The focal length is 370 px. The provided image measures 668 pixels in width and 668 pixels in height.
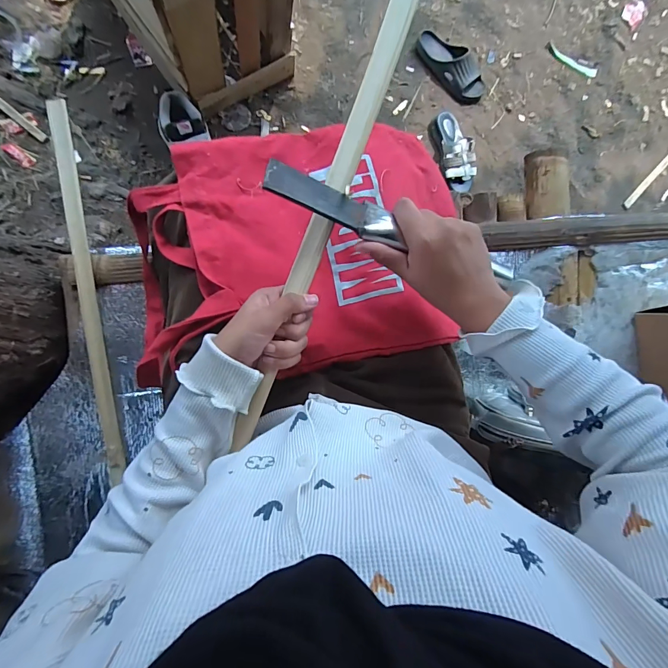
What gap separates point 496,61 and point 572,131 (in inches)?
13.15

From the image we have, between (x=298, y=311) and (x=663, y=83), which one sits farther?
(x=663, y=83)

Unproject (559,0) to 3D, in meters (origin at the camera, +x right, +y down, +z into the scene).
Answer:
(0.747, -1.105, 1.243)

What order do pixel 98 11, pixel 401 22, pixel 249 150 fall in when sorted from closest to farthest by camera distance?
1. pixel 401 22
2. pixel 249 150
3. pixel 98 11

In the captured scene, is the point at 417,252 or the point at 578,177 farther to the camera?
the point at 578,177

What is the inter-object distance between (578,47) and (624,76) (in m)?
0.204

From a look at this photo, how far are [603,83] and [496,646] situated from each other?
5.678 ft

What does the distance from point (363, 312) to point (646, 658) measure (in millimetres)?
339

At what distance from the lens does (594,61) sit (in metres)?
1.280

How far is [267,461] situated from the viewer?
295 millimetres

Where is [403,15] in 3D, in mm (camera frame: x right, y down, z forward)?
(62, -284, 334)

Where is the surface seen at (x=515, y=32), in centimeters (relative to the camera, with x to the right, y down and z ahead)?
(58.3, -96.8, 120.6)

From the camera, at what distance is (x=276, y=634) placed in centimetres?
15.0

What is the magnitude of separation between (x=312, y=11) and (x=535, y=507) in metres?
1.367

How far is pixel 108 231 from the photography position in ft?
2.885

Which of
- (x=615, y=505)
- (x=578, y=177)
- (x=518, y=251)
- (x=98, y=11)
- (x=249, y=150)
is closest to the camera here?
(x=615, y=505)

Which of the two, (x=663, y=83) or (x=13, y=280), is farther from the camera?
(x=663, y=83)

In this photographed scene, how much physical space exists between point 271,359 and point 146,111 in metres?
1.014

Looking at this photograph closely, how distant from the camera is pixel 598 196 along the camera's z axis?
1.224 m

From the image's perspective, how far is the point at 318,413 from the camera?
32.9 cm

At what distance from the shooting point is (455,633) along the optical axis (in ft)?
0.535

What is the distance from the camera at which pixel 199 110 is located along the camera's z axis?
3.240 ft

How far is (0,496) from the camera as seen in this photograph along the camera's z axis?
516 mm
